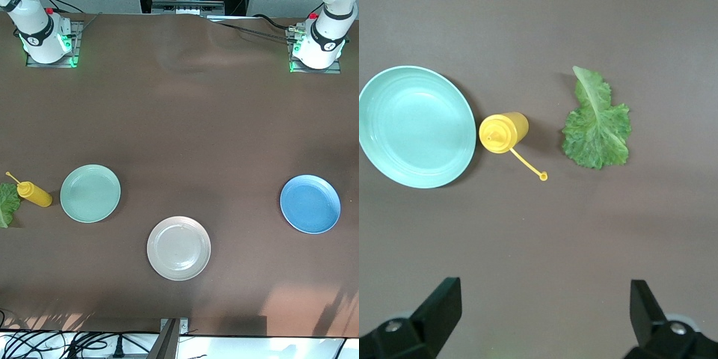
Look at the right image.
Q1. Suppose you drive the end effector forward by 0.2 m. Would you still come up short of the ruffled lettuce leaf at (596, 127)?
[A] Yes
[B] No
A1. A

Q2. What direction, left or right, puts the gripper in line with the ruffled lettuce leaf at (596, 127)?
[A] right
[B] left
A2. A

